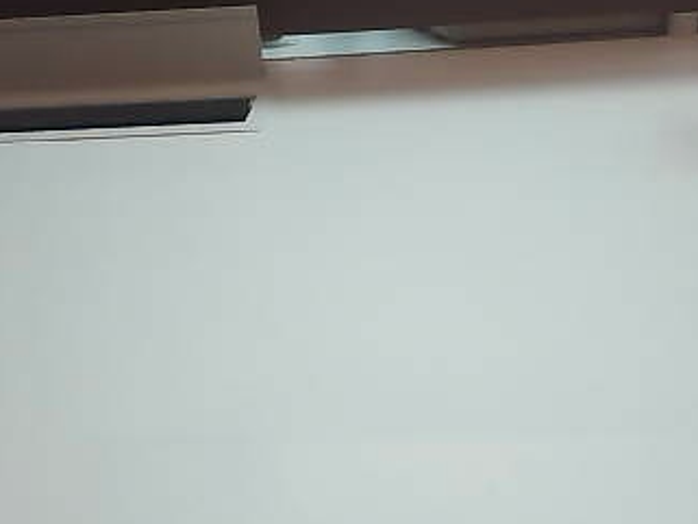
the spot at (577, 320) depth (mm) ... 418
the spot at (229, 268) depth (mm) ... 491
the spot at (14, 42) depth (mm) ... 756
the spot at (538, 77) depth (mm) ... 699
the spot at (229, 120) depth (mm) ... 675
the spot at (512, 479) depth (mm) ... 335
